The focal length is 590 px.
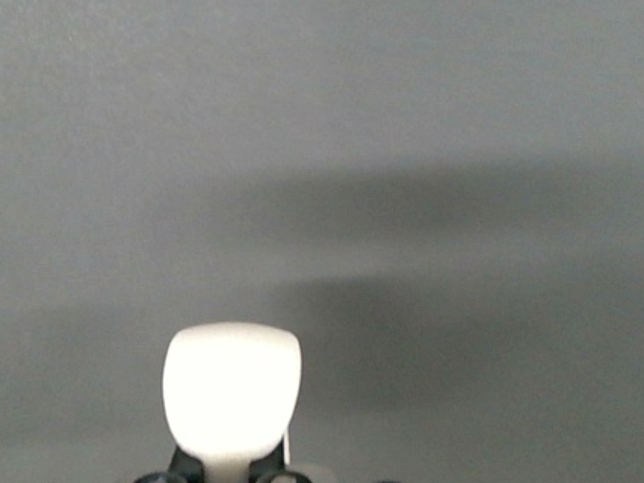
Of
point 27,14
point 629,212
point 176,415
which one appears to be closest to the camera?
point 176,415

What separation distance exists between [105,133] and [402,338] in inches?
6.31

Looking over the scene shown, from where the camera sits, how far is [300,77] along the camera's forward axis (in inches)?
9.44

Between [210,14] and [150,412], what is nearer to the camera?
[210,14]

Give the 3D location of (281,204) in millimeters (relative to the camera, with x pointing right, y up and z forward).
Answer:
(-18, 16, 253)

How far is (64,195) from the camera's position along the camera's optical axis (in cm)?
24.3

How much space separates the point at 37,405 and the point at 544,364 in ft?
0.792

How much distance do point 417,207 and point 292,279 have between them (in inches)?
2.49

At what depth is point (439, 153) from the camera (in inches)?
9.96

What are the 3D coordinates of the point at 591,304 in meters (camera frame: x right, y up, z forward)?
(0.123, -0.029, 0.278)

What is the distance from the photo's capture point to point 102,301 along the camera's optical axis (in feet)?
0.842

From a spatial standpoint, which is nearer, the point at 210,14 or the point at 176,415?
the point at 176,415

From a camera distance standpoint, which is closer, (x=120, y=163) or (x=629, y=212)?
(x=120, y=163)

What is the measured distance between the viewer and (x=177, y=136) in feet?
0.792

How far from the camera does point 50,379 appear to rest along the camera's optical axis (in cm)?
26.4

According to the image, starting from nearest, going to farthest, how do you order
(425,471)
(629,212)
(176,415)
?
(176,415), (629,212), (425,471)

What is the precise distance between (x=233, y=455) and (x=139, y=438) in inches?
6.50

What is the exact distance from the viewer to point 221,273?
258 millimetres

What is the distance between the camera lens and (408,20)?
0.238 metres

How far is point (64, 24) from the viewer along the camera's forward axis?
0.742ft

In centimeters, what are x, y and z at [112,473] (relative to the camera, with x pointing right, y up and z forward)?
(-10.3, -11.5, 28.0)

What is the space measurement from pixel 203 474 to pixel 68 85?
0.173 meters

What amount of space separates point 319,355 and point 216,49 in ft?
0.467
